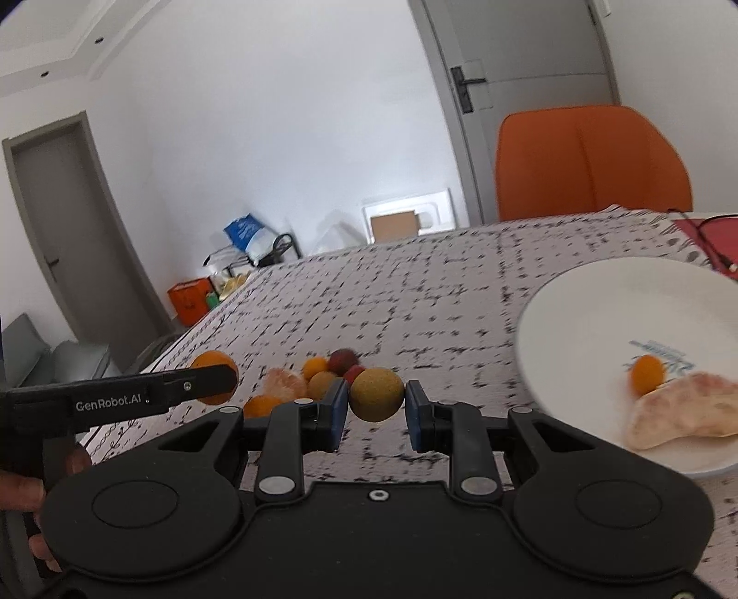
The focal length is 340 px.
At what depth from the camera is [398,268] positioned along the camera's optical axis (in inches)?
16.69

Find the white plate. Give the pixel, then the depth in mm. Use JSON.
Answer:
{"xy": [599, 322], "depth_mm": 218}

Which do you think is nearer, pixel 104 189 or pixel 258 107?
pixel 258 107

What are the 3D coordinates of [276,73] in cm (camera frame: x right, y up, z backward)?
(-54.0, 121.4, -145.3)

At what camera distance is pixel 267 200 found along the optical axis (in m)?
1.879

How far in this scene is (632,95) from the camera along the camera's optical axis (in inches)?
37.56

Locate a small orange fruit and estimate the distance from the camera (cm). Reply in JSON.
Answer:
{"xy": [647, 373], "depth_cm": 15.2}

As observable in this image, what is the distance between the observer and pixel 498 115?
52.43 inches

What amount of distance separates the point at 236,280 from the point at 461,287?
198.3 cm

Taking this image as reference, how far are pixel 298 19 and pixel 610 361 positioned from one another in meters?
1.915

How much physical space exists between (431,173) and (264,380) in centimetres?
150.6

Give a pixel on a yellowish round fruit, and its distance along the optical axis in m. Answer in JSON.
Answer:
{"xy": [376, 394], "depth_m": 0.123}

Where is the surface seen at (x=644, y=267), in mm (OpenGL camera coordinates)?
(216, 30, -219)

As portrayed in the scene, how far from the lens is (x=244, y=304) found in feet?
1.591

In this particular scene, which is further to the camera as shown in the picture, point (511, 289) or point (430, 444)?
point (511, 289)

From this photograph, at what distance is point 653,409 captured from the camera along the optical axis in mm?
134

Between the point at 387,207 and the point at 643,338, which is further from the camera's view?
the point at 387,207

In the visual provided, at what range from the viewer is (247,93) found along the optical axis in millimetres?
1539

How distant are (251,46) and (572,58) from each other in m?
1.626

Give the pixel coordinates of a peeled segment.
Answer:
(683, 409)

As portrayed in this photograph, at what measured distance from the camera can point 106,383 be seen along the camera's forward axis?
0.351 ft
